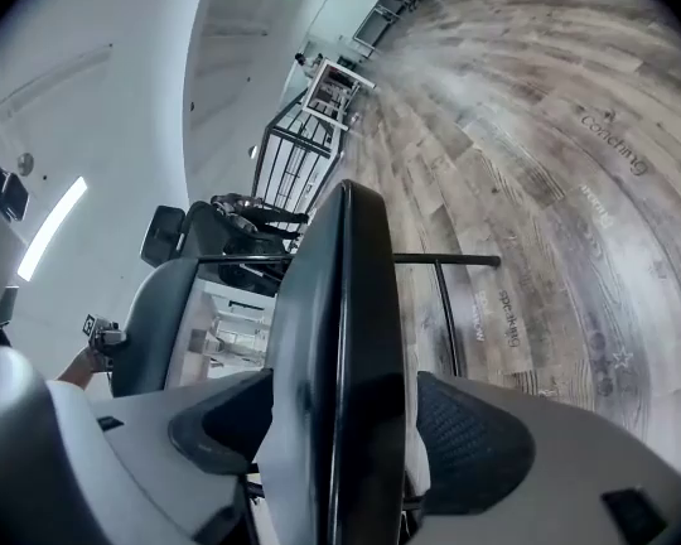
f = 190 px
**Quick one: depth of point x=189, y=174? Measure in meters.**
2.53 meters

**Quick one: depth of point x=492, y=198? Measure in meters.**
0.43 meters

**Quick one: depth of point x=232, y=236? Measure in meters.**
1.10 meters

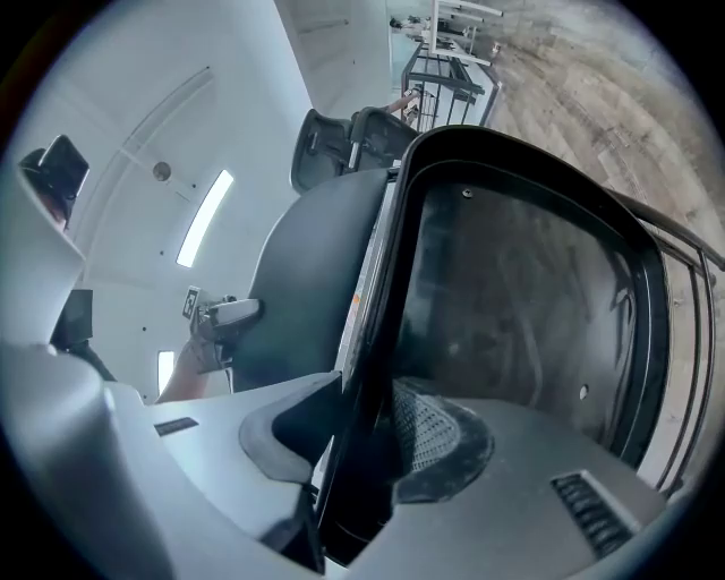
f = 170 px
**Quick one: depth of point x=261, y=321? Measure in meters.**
0.22 meters

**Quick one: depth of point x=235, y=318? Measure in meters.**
0.21 meters

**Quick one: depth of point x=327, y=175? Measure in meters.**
0.48 meters

